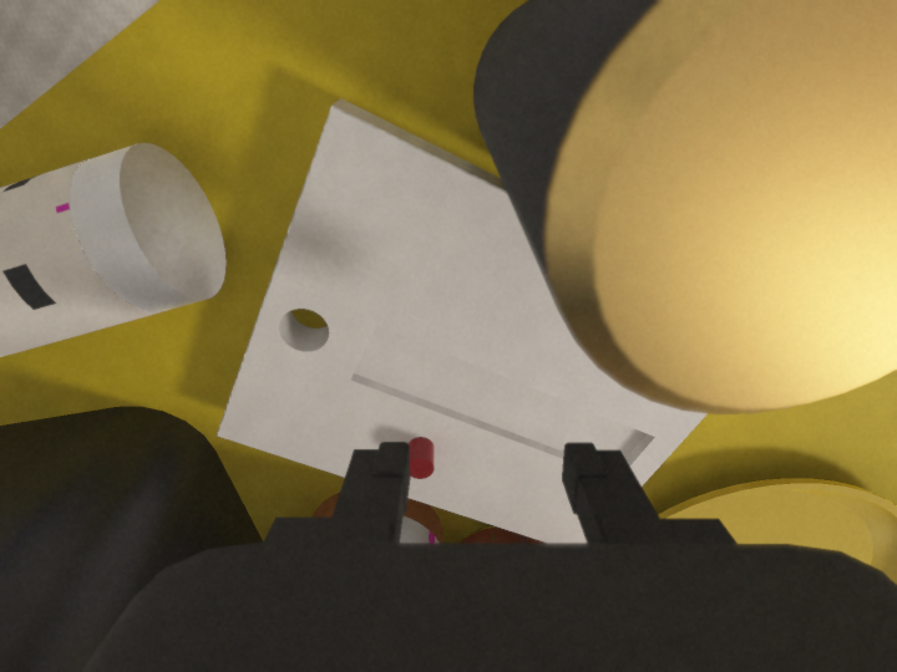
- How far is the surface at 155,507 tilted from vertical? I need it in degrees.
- 0°
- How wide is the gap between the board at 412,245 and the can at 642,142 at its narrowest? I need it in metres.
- 0.005 metres
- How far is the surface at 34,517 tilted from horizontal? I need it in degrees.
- 90°
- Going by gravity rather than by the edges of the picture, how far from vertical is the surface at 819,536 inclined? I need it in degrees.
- 90°
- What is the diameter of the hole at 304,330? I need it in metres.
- 0.018 metres
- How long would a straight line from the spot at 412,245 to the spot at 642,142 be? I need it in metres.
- 0.131 metres
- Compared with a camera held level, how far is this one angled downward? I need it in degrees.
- 60°
